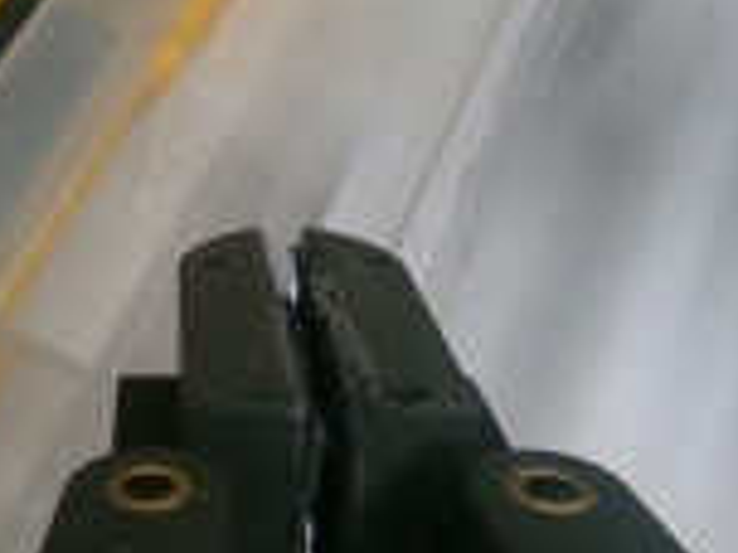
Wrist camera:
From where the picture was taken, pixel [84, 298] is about 0.25 m away.
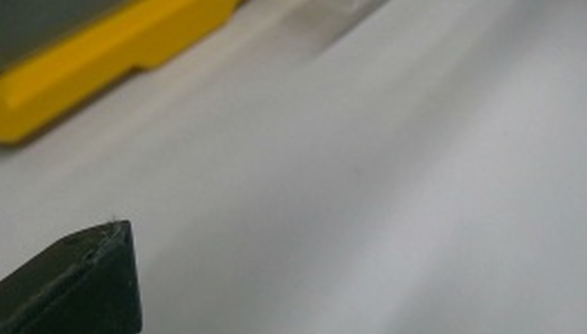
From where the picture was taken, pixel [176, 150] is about 0.21 m away.
